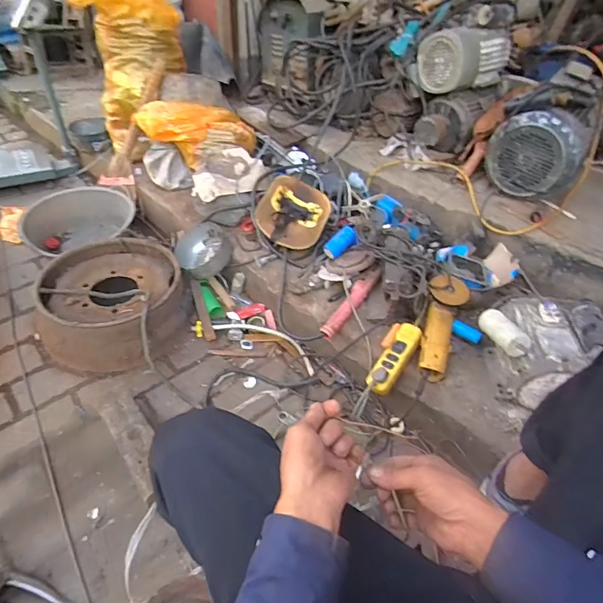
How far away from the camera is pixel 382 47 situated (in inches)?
60.69

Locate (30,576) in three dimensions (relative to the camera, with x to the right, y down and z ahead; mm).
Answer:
(-520, 529, 796)

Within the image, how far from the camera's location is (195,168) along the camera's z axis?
1.586 meters

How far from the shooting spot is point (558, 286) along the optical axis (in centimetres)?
119.1

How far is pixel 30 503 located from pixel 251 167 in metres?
1.156

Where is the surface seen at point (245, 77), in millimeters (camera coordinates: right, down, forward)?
(-277, -1099, 2033)

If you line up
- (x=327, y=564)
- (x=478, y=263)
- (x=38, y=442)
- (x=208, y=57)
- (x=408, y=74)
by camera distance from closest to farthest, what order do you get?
(x=327, y=564) → (x=38, y=442) → (x=478, y=263) → (x=408, y=74) → (x=208, y=57)

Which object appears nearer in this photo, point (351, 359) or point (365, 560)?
point (365, 560)

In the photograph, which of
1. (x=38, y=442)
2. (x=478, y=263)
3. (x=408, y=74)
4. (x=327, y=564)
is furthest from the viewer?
(x=408, y=74)

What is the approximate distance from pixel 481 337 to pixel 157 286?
3.120 feet

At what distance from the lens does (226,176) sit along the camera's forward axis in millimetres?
1448

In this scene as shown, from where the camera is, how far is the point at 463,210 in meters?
1.294

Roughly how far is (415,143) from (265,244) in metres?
0.697

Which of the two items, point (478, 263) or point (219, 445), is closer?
point (219, 445)

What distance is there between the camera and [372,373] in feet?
3.400

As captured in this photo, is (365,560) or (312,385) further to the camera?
(312,385)

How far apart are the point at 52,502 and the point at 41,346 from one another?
499 millimetres

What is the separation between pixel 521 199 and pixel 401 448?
88.8 cm

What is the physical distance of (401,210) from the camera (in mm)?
1333

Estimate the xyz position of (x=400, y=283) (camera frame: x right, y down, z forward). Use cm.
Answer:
(24.8, -4.5, 104.3)

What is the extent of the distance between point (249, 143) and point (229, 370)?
3.027ft

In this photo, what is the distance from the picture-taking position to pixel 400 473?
1.519 feet

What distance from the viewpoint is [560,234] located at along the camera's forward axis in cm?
121.5
